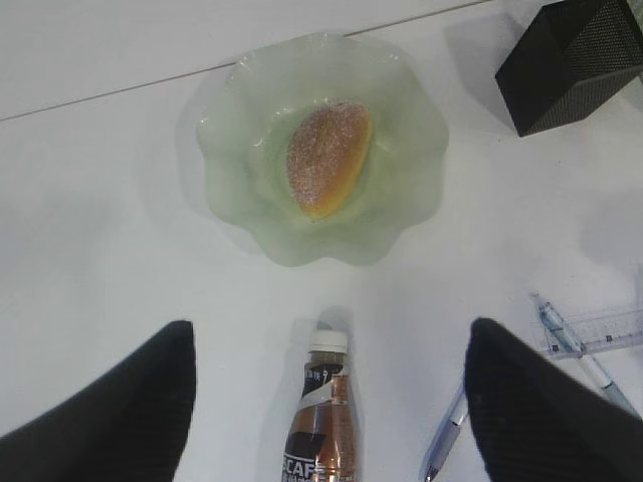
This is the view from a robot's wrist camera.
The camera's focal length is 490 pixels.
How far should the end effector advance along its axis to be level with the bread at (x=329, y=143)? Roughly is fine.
Roughly 31 cm ahead of the tips.

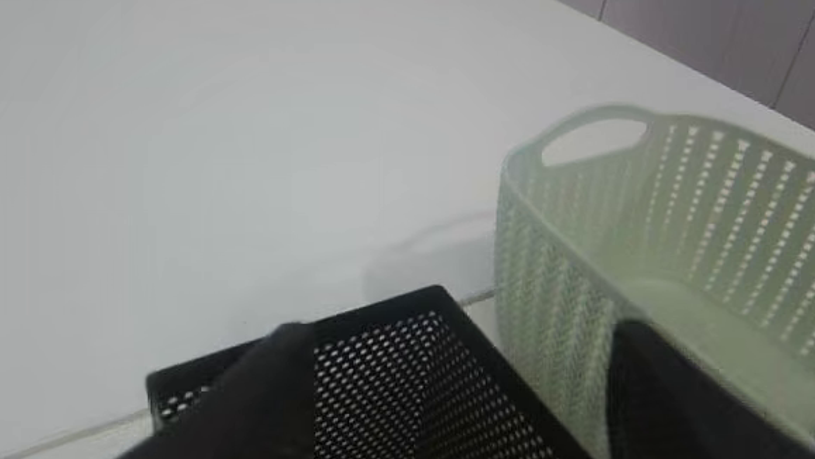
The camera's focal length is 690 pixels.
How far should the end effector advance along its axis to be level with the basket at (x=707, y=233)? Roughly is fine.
Roughly 22 cm ahead of the tips.

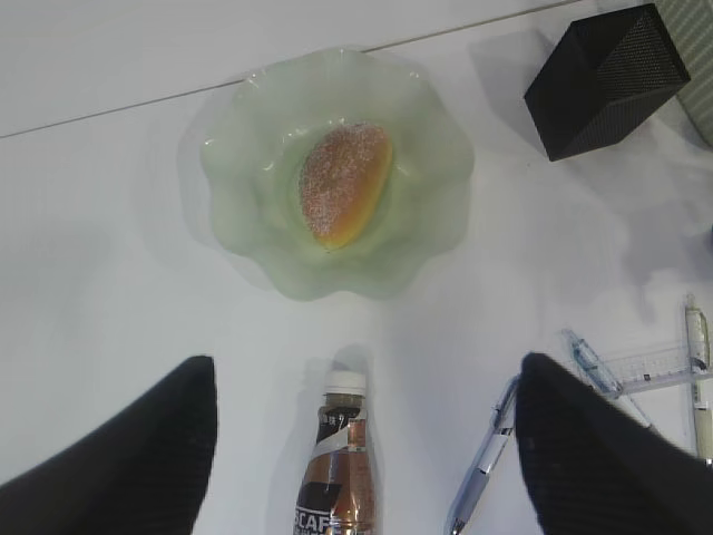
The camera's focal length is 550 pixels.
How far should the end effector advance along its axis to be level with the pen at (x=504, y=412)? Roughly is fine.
Roughly 27 cm ahead of the tips.

